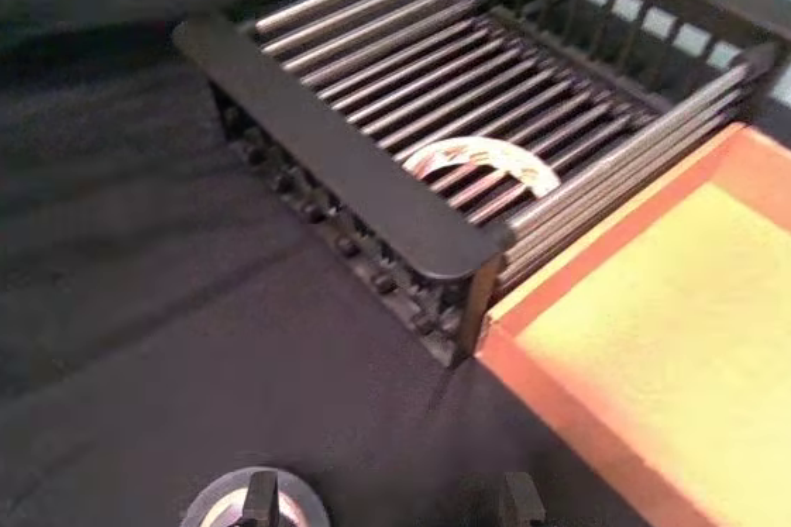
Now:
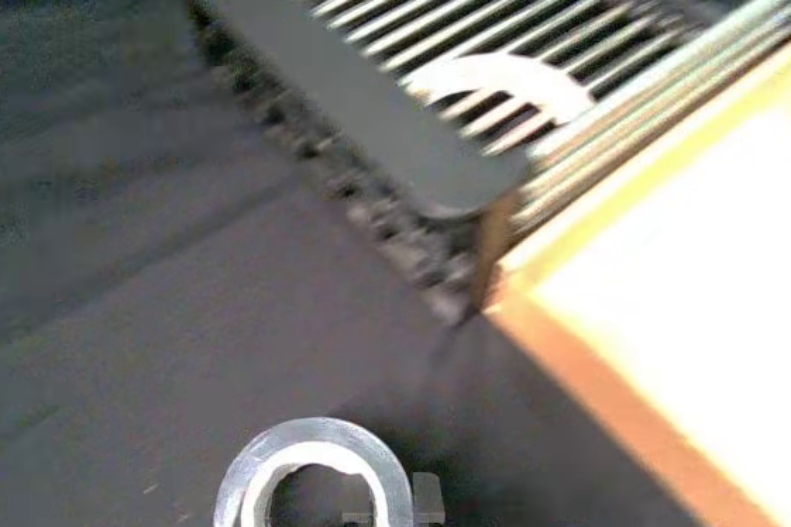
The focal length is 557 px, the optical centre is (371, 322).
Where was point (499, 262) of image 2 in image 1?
[488, 313]
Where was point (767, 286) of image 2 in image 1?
[713, 333]
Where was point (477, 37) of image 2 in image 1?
[457, 121]
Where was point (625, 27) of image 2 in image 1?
[585, 113]
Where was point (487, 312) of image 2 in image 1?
[478, 355]
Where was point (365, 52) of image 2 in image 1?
[374, 142]
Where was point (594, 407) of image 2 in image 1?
[569, 437]
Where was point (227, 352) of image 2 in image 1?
[249, 392]
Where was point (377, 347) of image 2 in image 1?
[381, 386]
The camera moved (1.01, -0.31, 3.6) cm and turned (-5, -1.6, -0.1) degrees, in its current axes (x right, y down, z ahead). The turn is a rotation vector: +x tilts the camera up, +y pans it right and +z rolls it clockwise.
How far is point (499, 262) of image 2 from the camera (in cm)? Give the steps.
Match in image 1: (488, 313)
Lens distortion: small
Corrected for the turn = (488, 313) rotated by (5, 1.6, 0.1) degrees = (505, 264)
Shift in x = 505 - 499 = 6 px, too small to triangulate
Depth ≈ 21.1 cm
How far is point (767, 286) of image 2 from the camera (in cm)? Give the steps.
Match in image 1: (713, 333)
Lens distortion: small
Corrected for the turn = (713, 333) rotated by (5, 1.6, 0.1) degrees = (736, 285)
Shift in x = 736 - 767 = -31 px
Pixels from centre = 736 - 371 = 365 px
Depth = (focal length * move right - pixels from centre * move ahead) / shift = (557 * 1.01 - 365 * 3.6) / (-31) = (562.57 - 1314) / (-31) = -751.43 / (-31) = 24.2 cm
